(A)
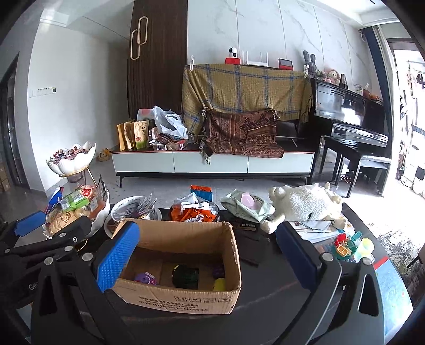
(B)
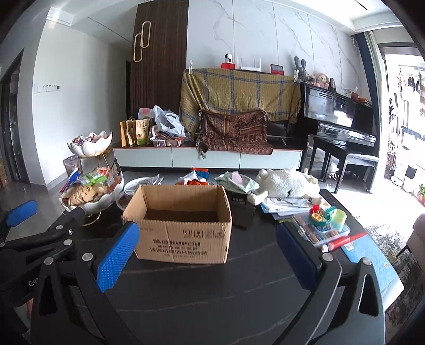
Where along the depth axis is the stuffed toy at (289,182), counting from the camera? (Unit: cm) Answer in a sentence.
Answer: Relative to the camera, the stuffed toy at (289,182) sits at a depth of 57 cm.
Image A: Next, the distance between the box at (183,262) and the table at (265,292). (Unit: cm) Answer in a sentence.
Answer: The box at (183,262) and the table at (265,292) sit about 21 cm from each other.
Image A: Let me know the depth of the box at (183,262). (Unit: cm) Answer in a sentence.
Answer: Relative to the camera, the box at (183,262) sits at a depth of 34 cm.
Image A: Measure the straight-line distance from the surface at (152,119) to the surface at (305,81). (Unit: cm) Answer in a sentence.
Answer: The direct distance between the surface at (152,119) and the surface at (305,81) works out to 162 cm.
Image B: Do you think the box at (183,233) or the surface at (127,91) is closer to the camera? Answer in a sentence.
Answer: Between the box at (183,233) and the surface at (127,91), the one that comes first in depth is the box at (183,233).
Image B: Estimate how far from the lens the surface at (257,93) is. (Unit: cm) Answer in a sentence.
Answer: Measured from the camera, the surface at (257,93) is 149 cm away.
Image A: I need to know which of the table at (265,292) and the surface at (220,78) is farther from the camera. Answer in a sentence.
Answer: Of the table at (265,292) and the surface at (220,78), the one sitting further away is the surface at (220,78).
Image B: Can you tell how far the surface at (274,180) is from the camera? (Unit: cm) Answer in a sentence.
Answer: Relative to the camera, the surface at (274,180) sits at a depth of 58 cm.
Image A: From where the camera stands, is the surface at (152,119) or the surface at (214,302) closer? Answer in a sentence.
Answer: Of the surface at (152,119) and the surface at (214,302), the camera is closer to the surface at (214,302).
